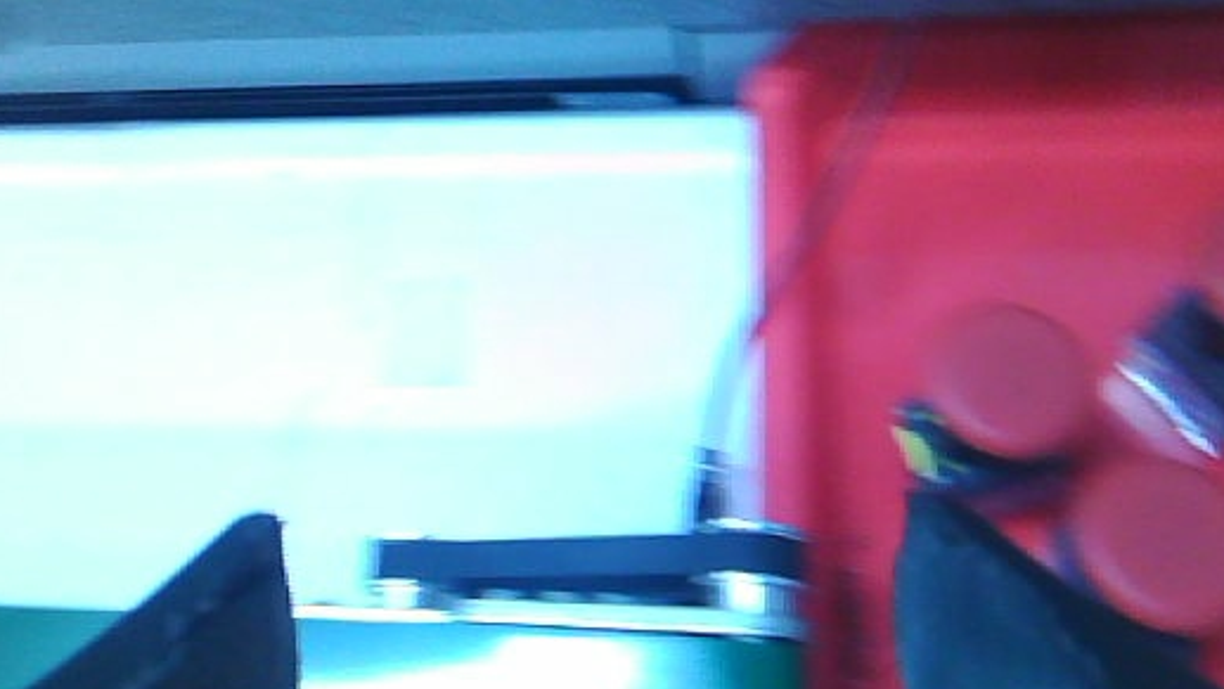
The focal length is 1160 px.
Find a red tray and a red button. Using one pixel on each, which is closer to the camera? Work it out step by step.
Red tray: pixel (1052, 169), depth ≈ 38.4 cm
Red button: pixel (1005, 372), depth ≈ 27.9 cm
Depths: 27.9 < 38.4
Answer: red button
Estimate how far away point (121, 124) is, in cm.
45.9
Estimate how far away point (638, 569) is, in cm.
28.4
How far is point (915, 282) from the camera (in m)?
0.375
